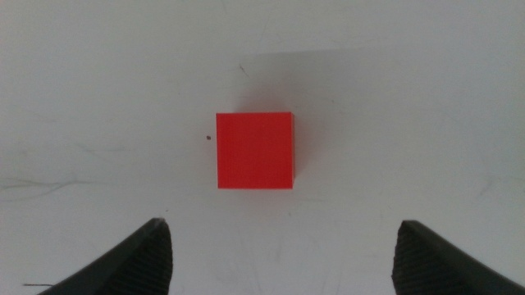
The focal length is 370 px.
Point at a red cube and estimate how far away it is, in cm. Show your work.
Location: (255, 152)
Opposite edges: (216, 150), (294, 150)
Apparent span = 294 - 216 = 78 px
True span: about 5.1 cm
Distance from the camera = focal length * true span / apparent span = 370 * 5.1 / 78 = 24.2 cm
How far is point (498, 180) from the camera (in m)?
0.28
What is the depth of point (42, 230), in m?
0.32
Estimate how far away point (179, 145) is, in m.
0.30
